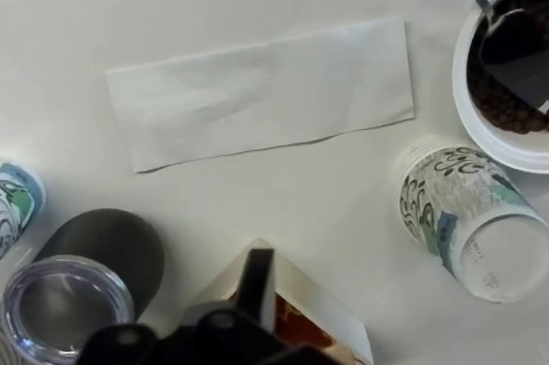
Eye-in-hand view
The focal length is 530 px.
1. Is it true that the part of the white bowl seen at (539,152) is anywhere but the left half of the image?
yes
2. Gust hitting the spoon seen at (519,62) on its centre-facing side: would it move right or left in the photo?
right
